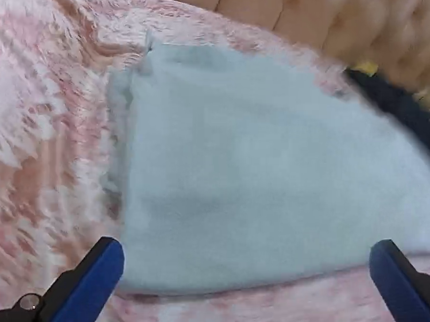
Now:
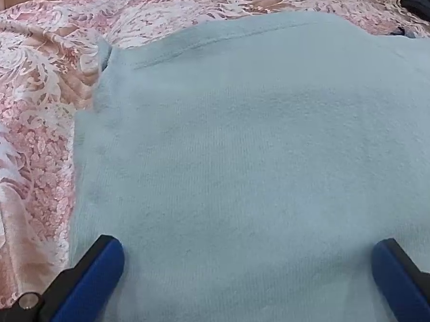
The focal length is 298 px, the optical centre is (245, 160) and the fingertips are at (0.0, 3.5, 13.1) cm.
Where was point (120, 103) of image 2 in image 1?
[151, 84]
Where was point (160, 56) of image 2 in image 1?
[184, 59]
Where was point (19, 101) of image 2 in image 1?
[53, 54]
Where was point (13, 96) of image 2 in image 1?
[46, 46]
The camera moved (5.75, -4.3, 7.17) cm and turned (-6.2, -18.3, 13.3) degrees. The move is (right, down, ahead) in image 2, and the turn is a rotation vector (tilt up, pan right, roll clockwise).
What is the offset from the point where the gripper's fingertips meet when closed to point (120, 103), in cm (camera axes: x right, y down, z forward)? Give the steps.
Same point in image 1: (151, 84)
Lens distortion: large, but it mostly cancels out here
With the camera's turn undone = (151, 84) rotated by (6.2, 18.3, -13.3) degrees = (229, 66)
Disparity in x = 229 − 120 = 109 px
Pixels from centre = 229 − 245 = -16 px
Depth = (focal length × move right − pixels from centre × move ahead) / disparity = (298 × 5.75 − (-16) × 7.17) / 109 = (1713.5 − (-114.72)) / 109 = 1828.22 / 109 = 16.8 cm
Right of the camera ≈ -7.6 cm
Down from the camera ≈ -3.4 cm
From the fingertips = (right, down, depth) − fingertips = (-7.6, -3.4, 16.8) − (0.0, 3.5, 13.1) = (-7.6, -6.9, 3.7) cm
Would closing now pinch that exact spot? no
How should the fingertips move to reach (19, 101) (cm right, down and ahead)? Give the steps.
Same point in image 1: (53, 54)
Lens distortion: large, but it mostly cancels out here
With the camera's turn undone = (53, 54) rotated by (6.2, 18.3, -13.3) degrees = (144, 67)
Disparity in x = 144 − 19 = 125 px
Pixels from centre = 144 − 245 = -101 px
Depth = (focal length × move right − pixels from centre × move ahead) / disparity = (298 × 5.75 − (-101) × 7.17) / 125 = (1713.5 − (-724.17)) / 125 = 2437.67 / 125 = 19.5 cm
Right of the camera ≈ -19.1 cm
Down from the camera ≈ -5.0 cm
From the fingertips = (right, down, depth) − fingertips = (-19.1, -5.0, 19.5) − (0.0, 3.5, 13.1) = (-19.1, -8.5, 6.4) cm
Would closing now pinch that exact spot? no
